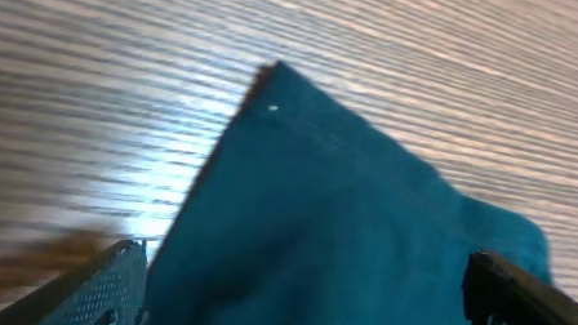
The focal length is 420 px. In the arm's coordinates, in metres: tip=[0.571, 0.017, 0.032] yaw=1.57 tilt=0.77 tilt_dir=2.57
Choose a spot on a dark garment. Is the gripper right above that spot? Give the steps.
Dark garment: pixel (325, 235)
Going straight down, the gripper lands at: (249, 244)
Error right in the image ≈ 0.027 m
Error up in the image ≈ 0.001 m
Image right, in the arm's axes = (cos(yaw), sin(yaw)) = (cos(1.57), sin(1.57)) = (0.001, 1.000)
Image up, in the arm's axes = (-sin(yaw), cos(yaw)) = (-1.000, 0.001)
Move = error right × image right + error up × image up = 0.027 × (0.001, 1.000) + 0.001 × (-1.000, 0.001) = (-0.001, 0.027) m
Goal = tip + move = (0.571, 0.017) + (-0.001, 0.027) = (0.570, 0.044) m
Length of the move = √((-0.001)² + 0.027²) = 0.027 m
Lined up (within 0.02 m)? 0.027 ≥ 0.02, so no
